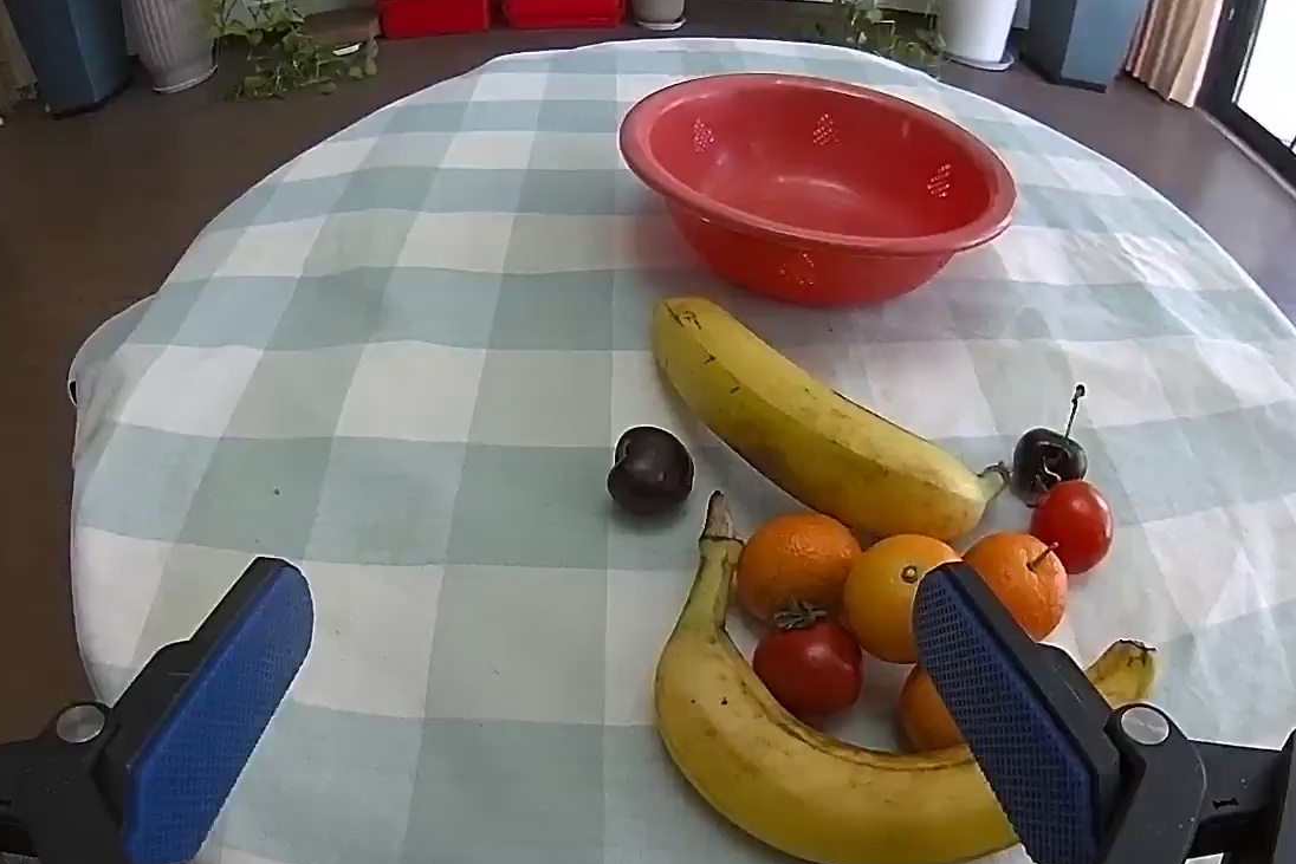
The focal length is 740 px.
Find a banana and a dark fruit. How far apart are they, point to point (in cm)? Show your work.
Banana: at (847, 462), depth ≈ 22.9 cm
Dark fruit: at (649, 479), depth ≈ 24.6 cm
Gap across the image ≈ 6.4 cm
Depth gap = 24.6 − 22.9 = 1.7 cm
Straight-line distance = √(gap across the image² + depth gap²) = √(6.4² + 1.7²) = 6.6 cm
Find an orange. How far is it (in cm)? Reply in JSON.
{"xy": [880, 591], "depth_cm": 18.8}
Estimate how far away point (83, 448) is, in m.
0.28
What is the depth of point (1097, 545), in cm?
20.4
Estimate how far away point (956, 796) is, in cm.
14.3
